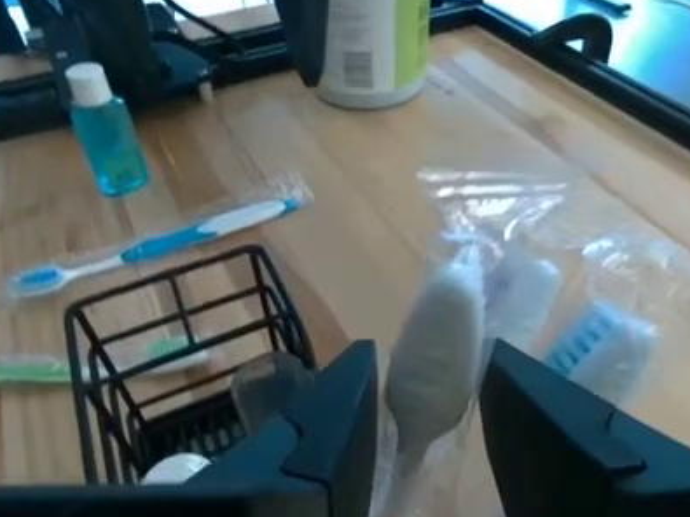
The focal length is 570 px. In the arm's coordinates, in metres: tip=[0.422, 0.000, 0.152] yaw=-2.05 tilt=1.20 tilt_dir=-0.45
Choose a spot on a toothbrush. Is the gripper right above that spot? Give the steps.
Toothbrush: pixel (39, 280)
Where the gripper would land: (436, 357)
Offset right in the picture ≈ -0.228 m
Offset up in the picture ≈ 0.176 m
Picture right, in the arm's axes = (cos(yaw), sin(yaw)) = (cos(-2.05), sin(-2.05)) = (-0.461, -0.887)
Picture up, in the arm's axes = (-sin(yaw), cos(yaw)) = (0.887, -0.461)
Move = offset right × picture right + offset up × picture up = -0.228 × (-0.461, -0.887) + 0.176 × (0.887, -0.461) = (0.261, 0.121) m
Goal = tip + move = (0.422, 0.000) + (0.261, 0.121) = (0.683, 0.121) m
Length of the move = √(0.261² + 0.121²) = 0.288 m
Lined up (within 0.02 m)? 0.288 ≥ 0.02, so no
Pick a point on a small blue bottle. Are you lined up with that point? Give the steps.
Small blue bottle: pixel (100, 114)
Where the gripper would land: (436, 357)
Offset right in the picture ≈ -0.203 m
Offset up in the picture ≈ 0.274 m
Picture right, in the arm's axes = (cos(yaw), sin(yaw)) = (cos(-2.05), sin(-2.05)) = (-0.461, -0.887)
Picture up, in the arm's axes = (-sin(yaw), cos(yaw)) = (0.887, -0.461)
Move = offset right × picture right + offset up × picture up = -0.203 × (-0.461, -0.887) + 0.274 × (0.887, -0.461) = (0.337, 0.054) m
Goal = tip + move = (0.422, 0.000) + (0.337, 0.054) = (0.759, 0.054) m
Length of the move = √(0.337² + 0.054²) = 0.341 m
Lined up (within 0.02 m)? 0.341 ≥ 0.02, so no
